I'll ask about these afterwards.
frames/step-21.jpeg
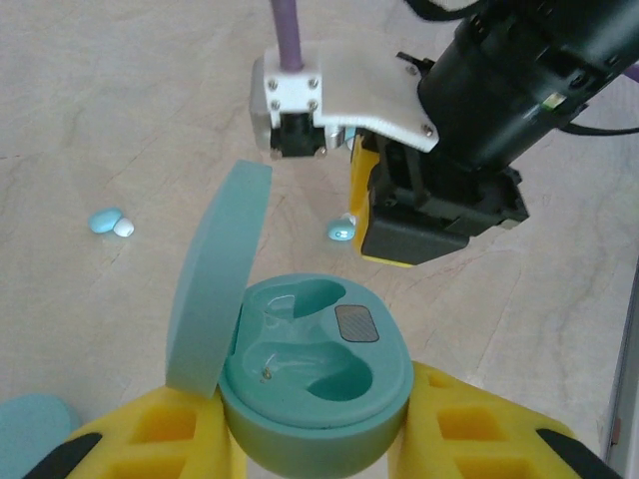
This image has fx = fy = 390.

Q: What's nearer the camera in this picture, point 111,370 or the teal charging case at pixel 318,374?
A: teal charging case at pixel 318,374
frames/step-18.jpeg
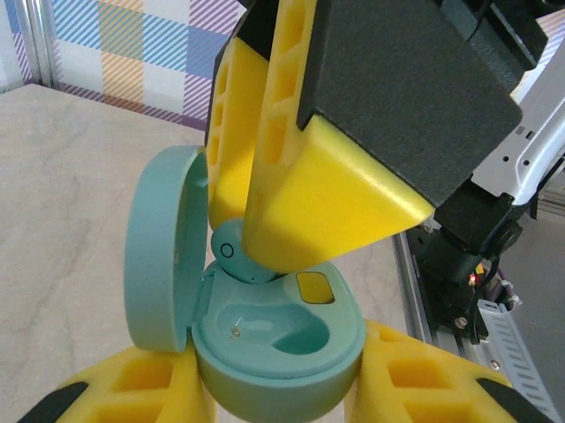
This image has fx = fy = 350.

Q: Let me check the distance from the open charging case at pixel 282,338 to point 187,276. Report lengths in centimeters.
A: 2.6
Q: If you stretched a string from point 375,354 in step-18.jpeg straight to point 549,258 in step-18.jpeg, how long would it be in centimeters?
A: 67.0
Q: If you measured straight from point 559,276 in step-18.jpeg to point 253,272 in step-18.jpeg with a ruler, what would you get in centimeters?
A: 63.7
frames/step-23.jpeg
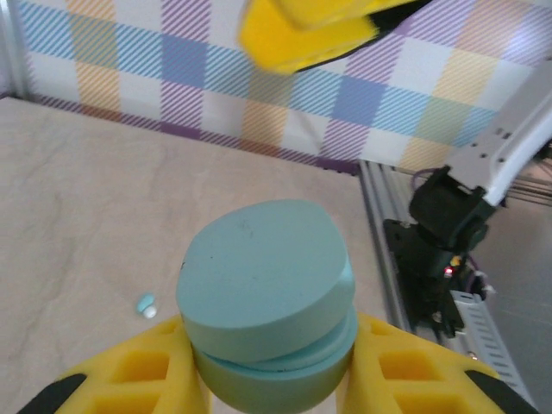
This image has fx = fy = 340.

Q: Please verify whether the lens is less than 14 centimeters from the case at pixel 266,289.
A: yep
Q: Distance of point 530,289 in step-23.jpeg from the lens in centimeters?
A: 50.0
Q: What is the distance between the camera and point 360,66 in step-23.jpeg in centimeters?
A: 63.4
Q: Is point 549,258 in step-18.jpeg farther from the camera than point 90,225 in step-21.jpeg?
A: yep
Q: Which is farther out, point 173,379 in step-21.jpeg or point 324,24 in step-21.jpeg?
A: point 324,24 in step-21.jpeg
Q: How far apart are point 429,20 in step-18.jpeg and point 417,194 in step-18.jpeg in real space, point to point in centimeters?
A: 3.2
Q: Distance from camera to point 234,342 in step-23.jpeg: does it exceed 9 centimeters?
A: nope
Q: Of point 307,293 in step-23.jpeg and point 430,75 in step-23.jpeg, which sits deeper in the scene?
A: point 430,75 in step-23.jpeg
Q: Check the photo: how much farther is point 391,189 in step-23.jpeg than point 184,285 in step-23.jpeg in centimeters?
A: 59.0
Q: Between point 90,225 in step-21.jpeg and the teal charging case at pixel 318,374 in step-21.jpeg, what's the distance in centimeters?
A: 22.9
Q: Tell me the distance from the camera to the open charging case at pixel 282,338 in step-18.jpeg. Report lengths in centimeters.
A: 7.6
